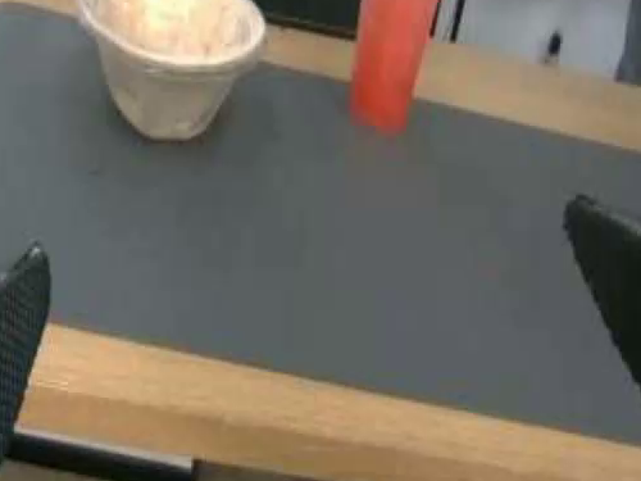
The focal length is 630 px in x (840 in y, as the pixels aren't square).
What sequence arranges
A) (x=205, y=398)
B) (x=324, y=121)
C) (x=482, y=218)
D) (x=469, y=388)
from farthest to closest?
1. (x=324, y=121)
2. (x=482, y=218)
3. (x=469, y=388)
4. (x=205, y=398)

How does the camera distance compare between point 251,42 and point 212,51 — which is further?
point 212,51

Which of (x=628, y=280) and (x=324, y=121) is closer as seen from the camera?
(x=628, y=280)

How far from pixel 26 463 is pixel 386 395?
110.4cm

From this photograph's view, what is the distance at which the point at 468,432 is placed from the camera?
1.060 feet

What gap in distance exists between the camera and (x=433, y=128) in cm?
63.2

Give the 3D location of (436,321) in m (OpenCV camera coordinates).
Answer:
(0.068, 0.036, 0.388)

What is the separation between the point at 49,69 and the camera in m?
0.523

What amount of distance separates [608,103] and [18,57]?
28.68 inches

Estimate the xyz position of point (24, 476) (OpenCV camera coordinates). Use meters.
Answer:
(-0.573, 0.344, 1.188)

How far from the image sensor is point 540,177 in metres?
0.602

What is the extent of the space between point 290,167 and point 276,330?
16.9cm

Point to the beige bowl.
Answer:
(171, 41)

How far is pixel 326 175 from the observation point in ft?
1.642

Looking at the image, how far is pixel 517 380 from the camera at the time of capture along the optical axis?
364 millimetres

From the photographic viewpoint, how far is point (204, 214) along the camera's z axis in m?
0.411

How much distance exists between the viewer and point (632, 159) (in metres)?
0.705

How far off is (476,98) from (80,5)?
18.70 inches
